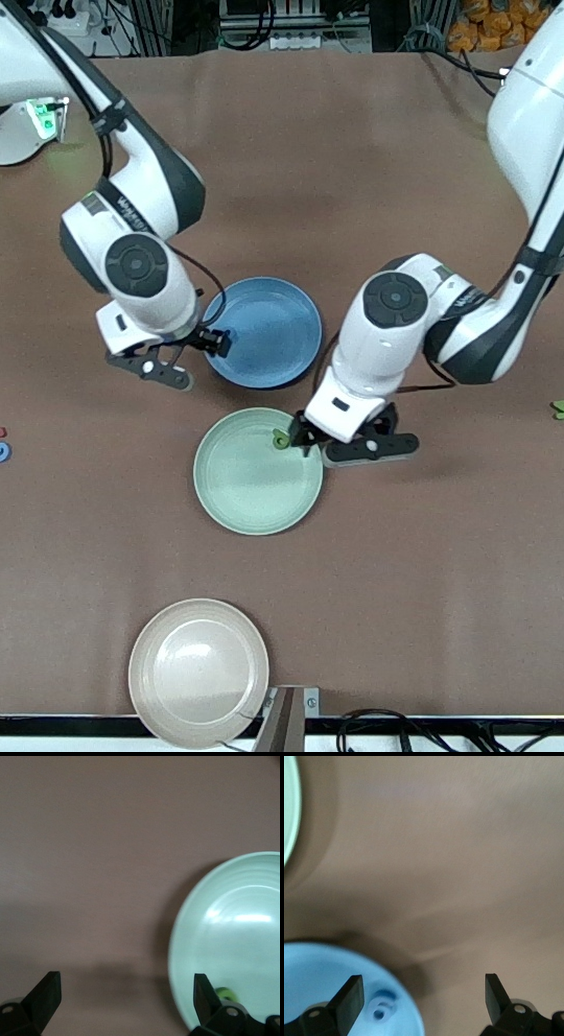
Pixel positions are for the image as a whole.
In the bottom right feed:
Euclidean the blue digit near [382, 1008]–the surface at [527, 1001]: 0.143 m
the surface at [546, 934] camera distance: 0.207 m
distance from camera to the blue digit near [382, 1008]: 0.212 m
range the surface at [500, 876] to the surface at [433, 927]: 0.075 m
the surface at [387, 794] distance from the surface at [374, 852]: 0.047 m
